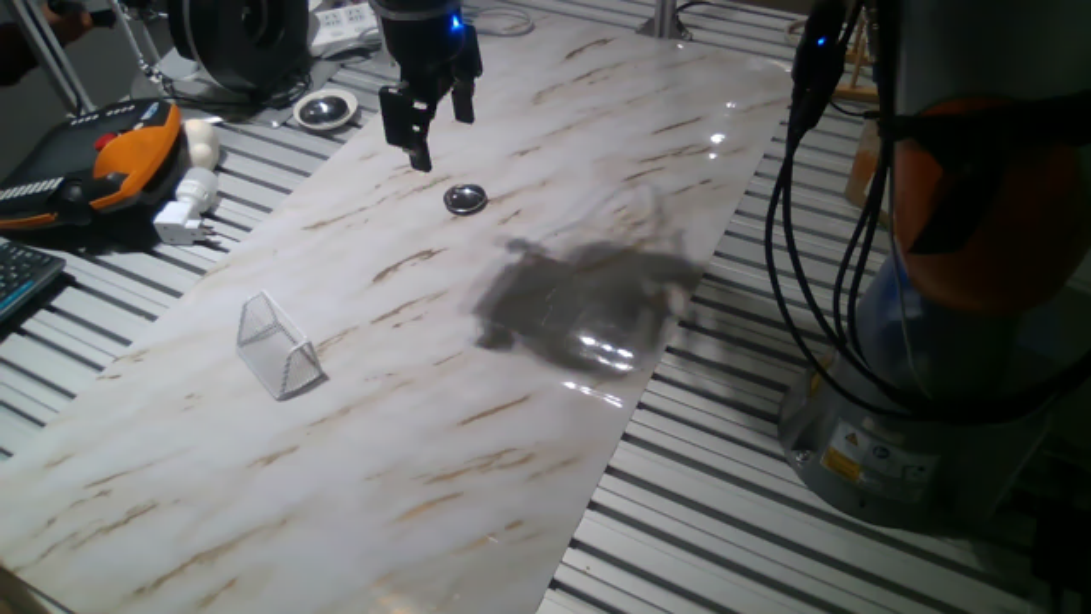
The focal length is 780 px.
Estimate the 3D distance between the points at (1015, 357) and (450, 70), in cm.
57.6
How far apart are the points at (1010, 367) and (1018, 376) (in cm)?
1.9
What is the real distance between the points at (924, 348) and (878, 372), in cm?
4.2
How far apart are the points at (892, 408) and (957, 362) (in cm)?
6.6
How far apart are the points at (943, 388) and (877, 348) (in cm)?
6.1
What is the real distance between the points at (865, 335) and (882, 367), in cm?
3.2
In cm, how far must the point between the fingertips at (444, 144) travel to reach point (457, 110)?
4.5
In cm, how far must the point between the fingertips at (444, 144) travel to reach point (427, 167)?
4.8
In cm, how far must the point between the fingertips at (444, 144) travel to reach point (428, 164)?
4.9
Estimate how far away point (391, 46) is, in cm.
73.9
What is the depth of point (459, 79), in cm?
80.5
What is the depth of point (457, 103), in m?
0.85
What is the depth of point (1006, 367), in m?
0.66
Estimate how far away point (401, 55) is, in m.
0.74
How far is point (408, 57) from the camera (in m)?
0.73
